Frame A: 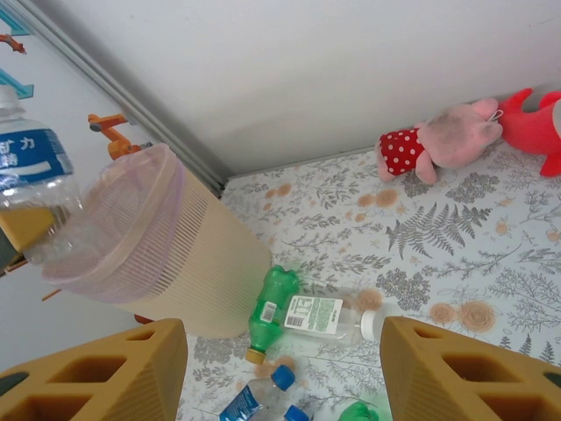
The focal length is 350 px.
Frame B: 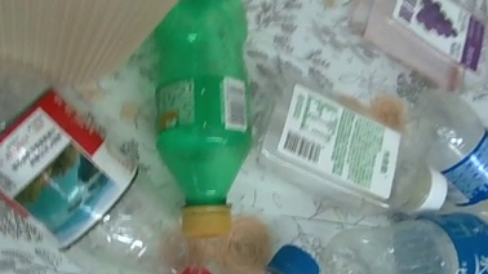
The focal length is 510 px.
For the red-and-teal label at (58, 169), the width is 6.5 centimeters.
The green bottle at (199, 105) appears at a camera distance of 30.0 centimeters.
